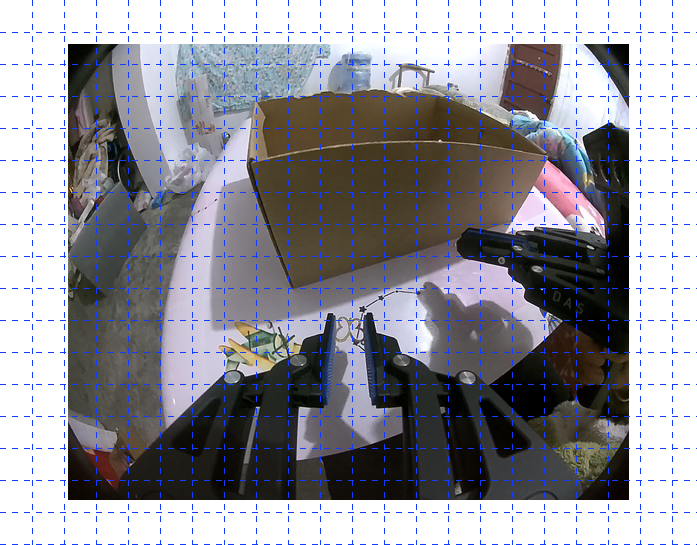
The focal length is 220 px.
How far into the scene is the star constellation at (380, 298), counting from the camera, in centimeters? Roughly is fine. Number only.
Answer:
17
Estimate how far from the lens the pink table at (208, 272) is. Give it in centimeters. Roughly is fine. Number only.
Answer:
18
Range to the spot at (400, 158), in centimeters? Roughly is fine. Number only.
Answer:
10
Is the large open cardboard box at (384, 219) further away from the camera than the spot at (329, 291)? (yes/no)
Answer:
no
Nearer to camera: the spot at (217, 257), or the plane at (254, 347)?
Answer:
plane at (254, 347)
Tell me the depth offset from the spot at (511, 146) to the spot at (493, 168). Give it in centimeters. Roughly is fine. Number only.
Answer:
-6
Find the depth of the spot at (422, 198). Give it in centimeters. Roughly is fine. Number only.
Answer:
14
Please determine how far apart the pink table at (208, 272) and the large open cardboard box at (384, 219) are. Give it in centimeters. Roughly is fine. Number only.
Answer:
17
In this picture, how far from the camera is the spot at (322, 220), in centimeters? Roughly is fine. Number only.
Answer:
13
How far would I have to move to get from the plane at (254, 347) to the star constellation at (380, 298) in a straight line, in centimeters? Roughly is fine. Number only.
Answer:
11
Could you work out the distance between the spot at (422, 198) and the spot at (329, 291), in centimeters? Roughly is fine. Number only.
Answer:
10
